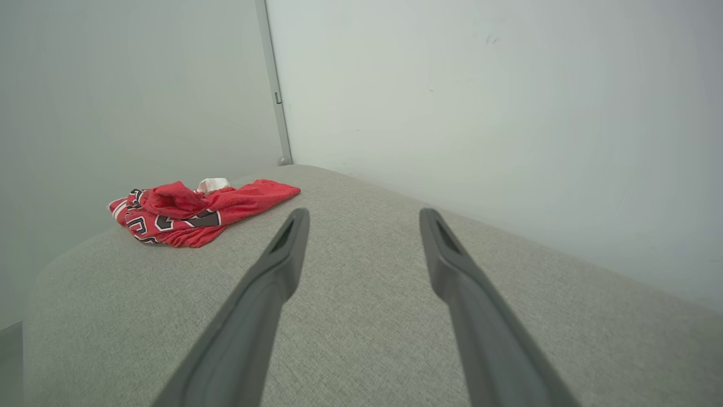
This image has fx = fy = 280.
**Question:** the depth at the spot at pixel x=503, y=128 in centimetres?
**Answer:** 50cm

**Question:** Is the spot at pixel x=265, y=68 further away from the camera than the garment at x=192, y=212?
**Answer:** yes

**Question:** depth from camera for the spot at pixel x=103, y=241
(in centimetres)
**Answer:** 41cm

**Question:** The spot at pixel x=151, y=327 further away than the spot at pixel x=446, y=47?
**Answer:** no

